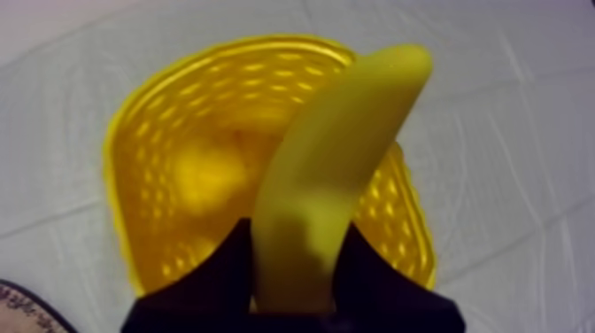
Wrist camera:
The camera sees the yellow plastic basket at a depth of 11.4 inches.
